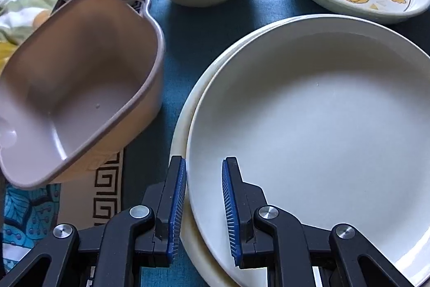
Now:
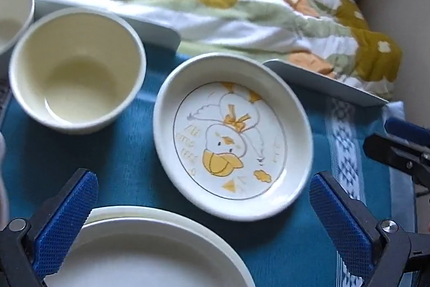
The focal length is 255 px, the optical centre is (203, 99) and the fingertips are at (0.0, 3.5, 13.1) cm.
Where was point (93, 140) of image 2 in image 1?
[231, 7]
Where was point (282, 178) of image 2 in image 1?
out of view
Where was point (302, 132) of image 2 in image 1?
out of view
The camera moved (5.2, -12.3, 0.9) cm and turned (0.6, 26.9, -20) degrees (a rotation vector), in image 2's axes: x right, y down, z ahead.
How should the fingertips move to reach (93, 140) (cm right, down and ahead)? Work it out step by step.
Same point in image 1: (231, 7)
Lens distortion: significant, but it mostly cancels in the depth
Corrected for the turn = (231, 7) rotated by (-0.6, -26.9, 20) degrees = (141, 1)
Shift in y = 1 - 140 = -139 px
Pixels from centre = 1 - 99 = -98 px
Depth = (focal length × move down - pixels from centre × move ahead) / shift = (255 × (-12.3) - (-98) × 0.9) / (-139) = (-3136.5 - (-88.2)) / (-139) = -3048.3 / (-139) = 21.9 cm
Right of the camera ≈ -10.3 cm
Down from the camera ≈ 3.8 cm
From the fingertips = (right, down, depth) - fingertips = (-10.3, 3.8, 21.9) - (0.0, 3.5, 13.1) = (-10.3, 0.3, 8.8) cm
Would closing now pinch that exact spot? no
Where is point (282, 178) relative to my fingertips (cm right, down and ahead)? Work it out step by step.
Same point in image 1: out of view, so can't triangulate
Depth by eye ≈ 25.5 cm
Right of the camera ≈ 8.5 cm
Down from the camera ≈ 8.4 cm
From the fingertips = (right, down, depth) - fingertips = (8.5, 8.4, 25.5) - (0.0, 3.5, 13.1) = (8.5, 4.9, 12.4) cm
Would closing now pinch that exact spot? no
